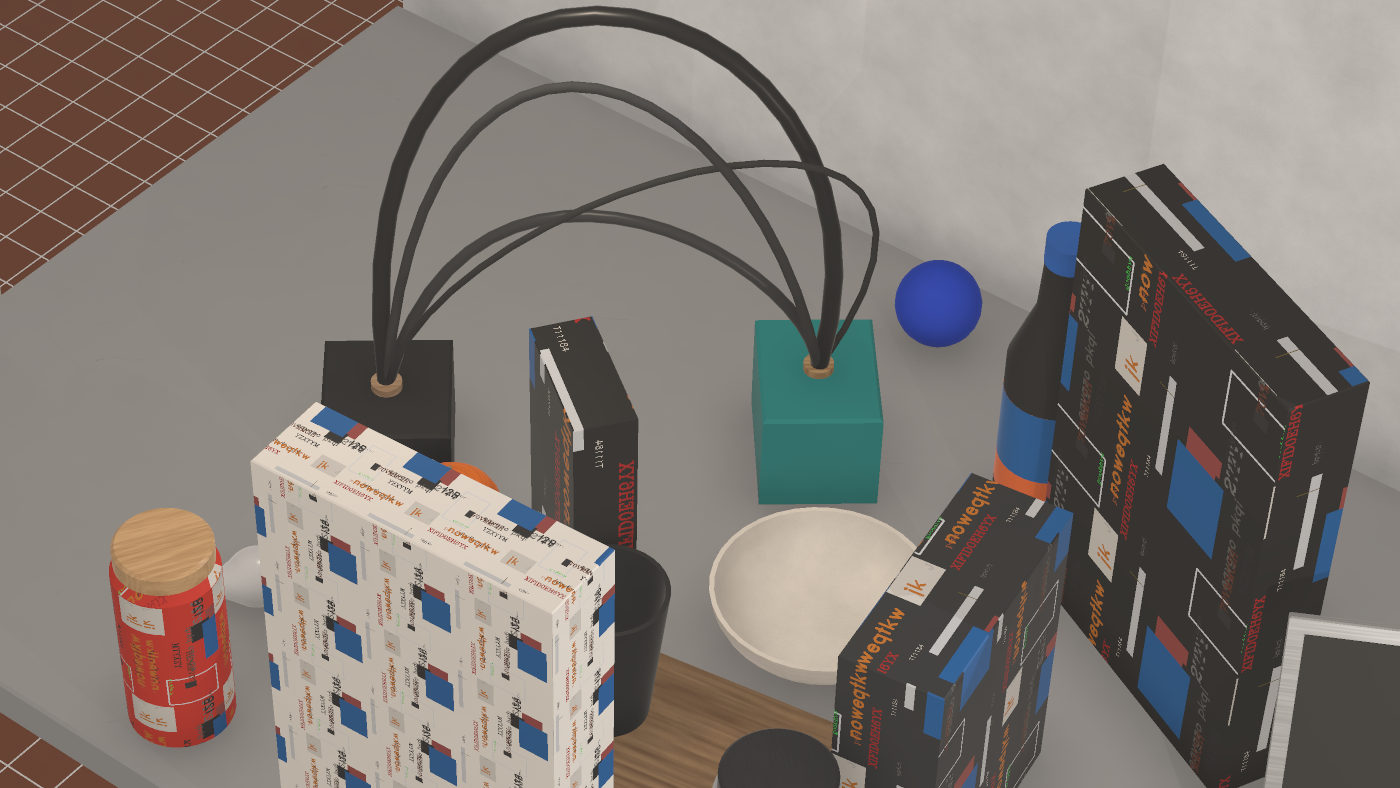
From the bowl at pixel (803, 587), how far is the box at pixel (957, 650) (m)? 0.31m
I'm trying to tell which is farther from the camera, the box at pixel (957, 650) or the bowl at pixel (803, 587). the bowl
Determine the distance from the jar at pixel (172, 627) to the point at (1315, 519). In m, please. 0.63m
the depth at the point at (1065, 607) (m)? 2.07m
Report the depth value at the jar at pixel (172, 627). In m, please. 1.90m
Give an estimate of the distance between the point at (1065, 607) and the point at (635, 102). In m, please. 0.42m
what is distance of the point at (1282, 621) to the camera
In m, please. 1.88m
